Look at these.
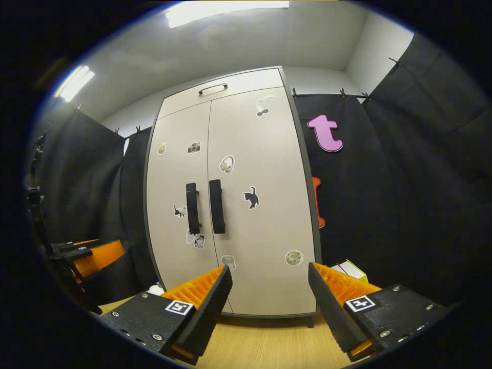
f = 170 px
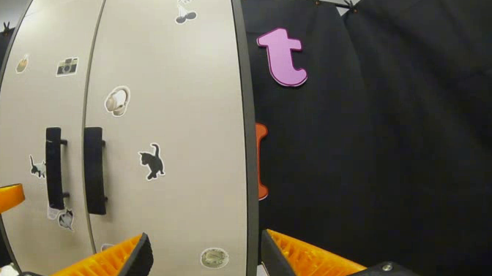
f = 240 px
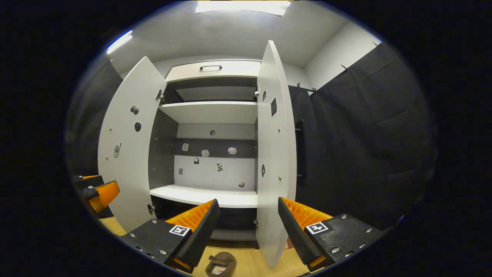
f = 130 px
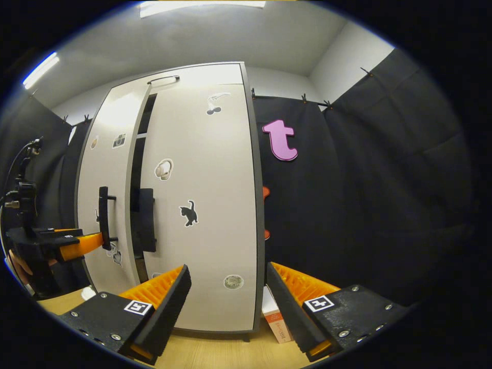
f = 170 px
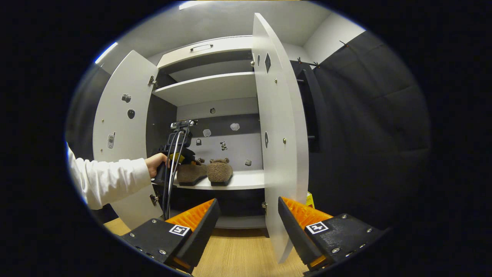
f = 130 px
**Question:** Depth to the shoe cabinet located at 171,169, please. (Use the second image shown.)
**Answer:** 12.6 in.

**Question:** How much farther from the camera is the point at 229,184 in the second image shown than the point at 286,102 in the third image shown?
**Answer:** 5.2 in.

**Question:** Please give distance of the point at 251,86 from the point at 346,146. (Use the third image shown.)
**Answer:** 33.2 in.

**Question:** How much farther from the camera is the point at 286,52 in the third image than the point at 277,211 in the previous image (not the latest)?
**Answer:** 27.2 in.

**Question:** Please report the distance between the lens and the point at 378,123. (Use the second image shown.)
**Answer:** 31.7 in.

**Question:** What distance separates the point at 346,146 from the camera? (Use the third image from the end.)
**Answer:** 28.2 in.

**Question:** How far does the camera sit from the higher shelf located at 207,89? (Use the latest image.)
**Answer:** 20.6 in.

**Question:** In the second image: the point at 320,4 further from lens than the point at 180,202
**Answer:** Yes.

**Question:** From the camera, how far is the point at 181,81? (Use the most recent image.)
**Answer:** 25.0 in.

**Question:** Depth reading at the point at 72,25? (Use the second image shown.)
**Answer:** 13.0 in.

